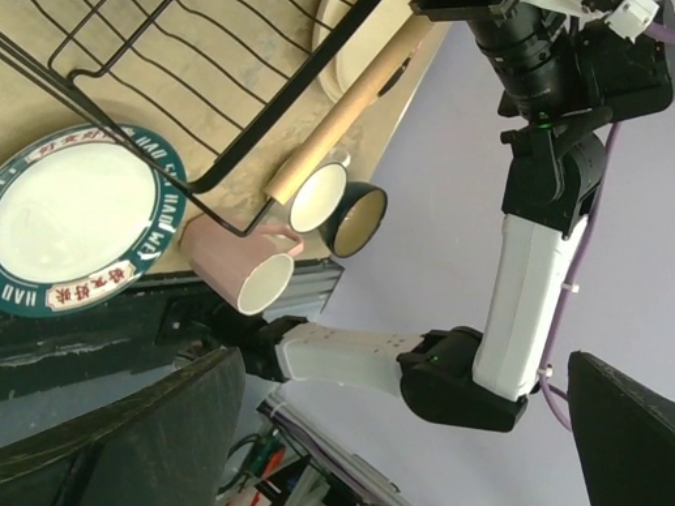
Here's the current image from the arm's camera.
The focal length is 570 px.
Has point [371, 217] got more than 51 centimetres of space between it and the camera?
yes
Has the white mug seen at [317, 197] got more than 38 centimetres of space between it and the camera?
yes
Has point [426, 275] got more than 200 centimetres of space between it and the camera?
no
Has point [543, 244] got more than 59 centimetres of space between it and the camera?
no
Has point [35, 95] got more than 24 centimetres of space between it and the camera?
yes
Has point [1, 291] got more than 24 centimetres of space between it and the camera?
yes
